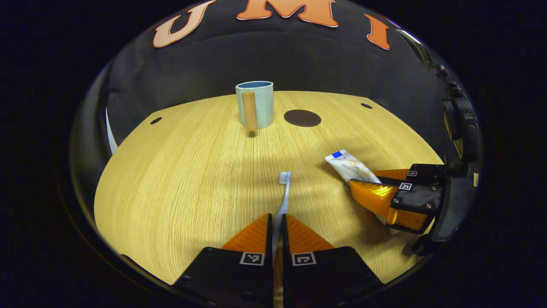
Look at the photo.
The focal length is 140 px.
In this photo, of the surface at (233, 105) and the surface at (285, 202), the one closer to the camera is the surface at (285, 202).
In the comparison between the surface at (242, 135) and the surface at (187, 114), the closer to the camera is the surface at (242, 135).
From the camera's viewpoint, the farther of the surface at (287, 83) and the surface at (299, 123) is the surface at (287, 83).
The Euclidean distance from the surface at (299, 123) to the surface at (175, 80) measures 565 mm.
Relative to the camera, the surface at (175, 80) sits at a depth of 377 mm.
